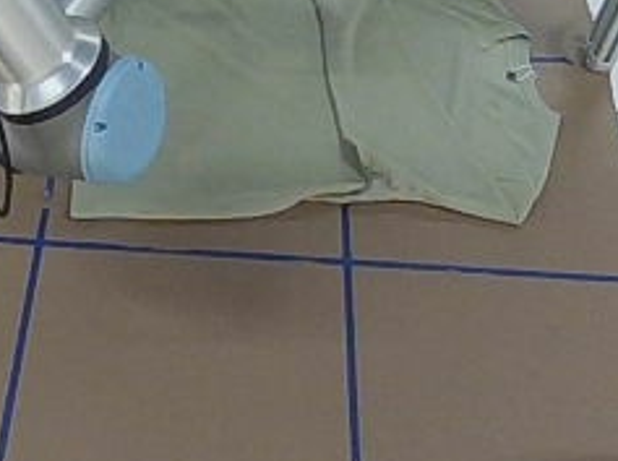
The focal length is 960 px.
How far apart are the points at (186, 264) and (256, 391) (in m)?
0.200
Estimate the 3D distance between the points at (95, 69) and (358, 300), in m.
0.529
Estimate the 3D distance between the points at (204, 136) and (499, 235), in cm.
42.1
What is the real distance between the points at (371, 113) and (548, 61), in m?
0.306
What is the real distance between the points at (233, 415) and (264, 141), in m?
0.430
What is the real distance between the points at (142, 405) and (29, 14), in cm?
50.1
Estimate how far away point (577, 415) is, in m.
1.115
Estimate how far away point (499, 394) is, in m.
1.130
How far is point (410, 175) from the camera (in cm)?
130.4
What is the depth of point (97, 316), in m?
1.190
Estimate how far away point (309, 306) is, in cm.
120.1
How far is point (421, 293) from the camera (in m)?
1.215
